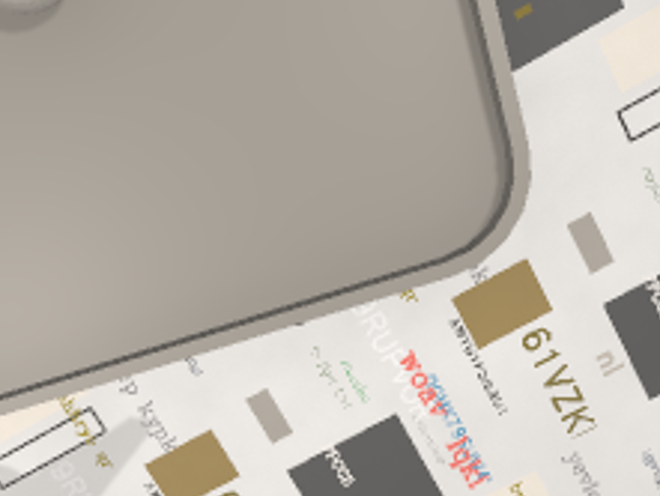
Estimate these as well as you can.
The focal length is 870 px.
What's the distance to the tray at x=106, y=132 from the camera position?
372 mm.
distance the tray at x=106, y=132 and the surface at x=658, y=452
292 mm.
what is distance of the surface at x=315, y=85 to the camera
376 mm.
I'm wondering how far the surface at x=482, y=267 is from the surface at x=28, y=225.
201 mm.
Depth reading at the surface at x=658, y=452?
420 mm.
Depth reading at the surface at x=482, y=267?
398 mm.
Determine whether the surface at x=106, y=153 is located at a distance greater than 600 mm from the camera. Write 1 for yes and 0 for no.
0
